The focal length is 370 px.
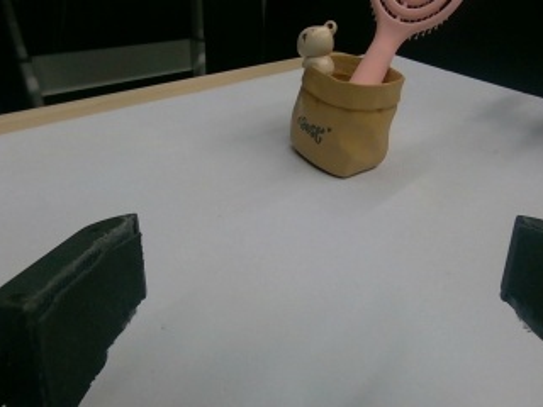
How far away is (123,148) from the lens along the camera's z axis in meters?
0.31

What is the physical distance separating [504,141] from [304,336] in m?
0.34

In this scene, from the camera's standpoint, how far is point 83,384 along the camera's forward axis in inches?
2.60

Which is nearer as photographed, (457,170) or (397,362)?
(397,362)

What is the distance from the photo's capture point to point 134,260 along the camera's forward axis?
3.21 inches

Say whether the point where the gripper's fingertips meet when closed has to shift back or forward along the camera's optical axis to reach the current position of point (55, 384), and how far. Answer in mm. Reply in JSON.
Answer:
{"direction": "back", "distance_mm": 54}

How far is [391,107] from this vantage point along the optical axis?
27.2 cm

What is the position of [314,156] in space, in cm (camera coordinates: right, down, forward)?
(3.5, -3.8, 29.7)

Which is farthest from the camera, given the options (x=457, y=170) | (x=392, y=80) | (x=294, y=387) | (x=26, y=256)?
(x=457, y=170)

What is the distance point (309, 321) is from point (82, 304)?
13.9cm

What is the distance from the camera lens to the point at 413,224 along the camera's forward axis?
256 millimetres

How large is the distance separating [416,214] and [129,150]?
23.4 centimetres

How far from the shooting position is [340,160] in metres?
0.28

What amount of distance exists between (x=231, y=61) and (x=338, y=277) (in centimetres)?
200.2

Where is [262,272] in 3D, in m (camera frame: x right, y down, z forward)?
(-0.005, 0.039, 0.211)

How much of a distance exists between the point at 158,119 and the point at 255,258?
20.8cm

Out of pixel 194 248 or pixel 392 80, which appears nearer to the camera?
pixel 194 248

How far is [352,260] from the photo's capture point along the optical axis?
8.79 inches

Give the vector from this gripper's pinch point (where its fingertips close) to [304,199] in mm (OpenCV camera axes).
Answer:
(9, -11, 159)

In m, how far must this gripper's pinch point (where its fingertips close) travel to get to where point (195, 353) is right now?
0.10

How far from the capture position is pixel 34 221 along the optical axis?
23.2cm

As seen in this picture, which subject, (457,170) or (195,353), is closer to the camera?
(195,353)

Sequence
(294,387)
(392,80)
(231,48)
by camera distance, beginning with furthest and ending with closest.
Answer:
(231,48)
(392,80)
(294,387)

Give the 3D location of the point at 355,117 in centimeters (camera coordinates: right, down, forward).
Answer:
(6.1, -6.2, 26.4)

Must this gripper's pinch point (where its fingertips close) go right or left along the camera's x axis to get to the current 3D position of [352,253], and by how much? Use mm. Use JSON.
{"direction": "right", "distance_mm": 35}

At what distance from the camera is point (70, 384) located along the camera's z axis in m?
0.06

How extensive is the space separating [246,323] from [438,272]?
0.398 ft
